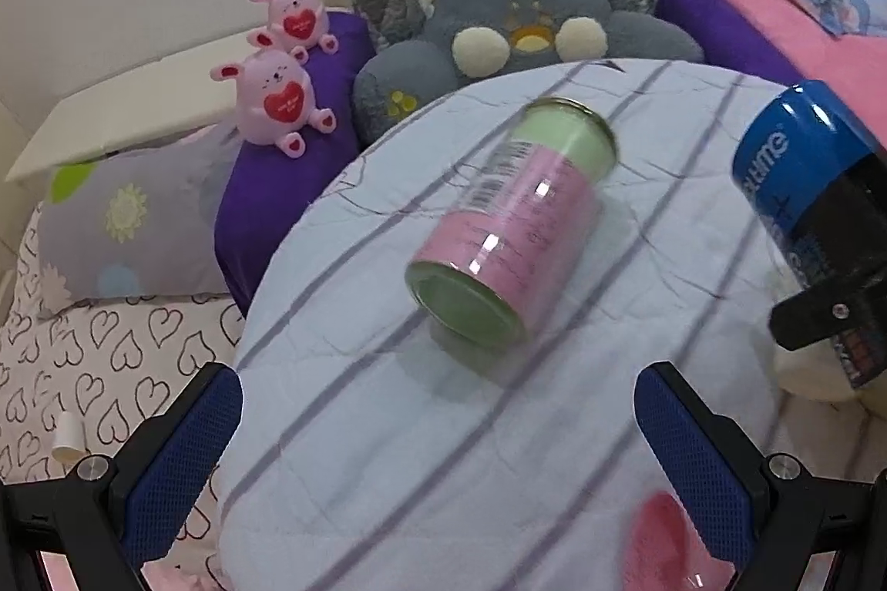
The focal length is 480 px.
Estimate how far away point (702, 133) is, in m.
0.315
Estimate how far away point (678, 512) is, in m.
0.166
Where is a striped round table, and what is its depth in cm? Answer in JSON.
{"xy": [522, 493], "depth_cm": 18.9}
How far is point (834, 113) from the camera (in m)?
0.135
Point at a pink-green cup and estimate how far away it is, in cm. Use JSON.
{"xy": [512, 230], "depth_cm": 20.7}
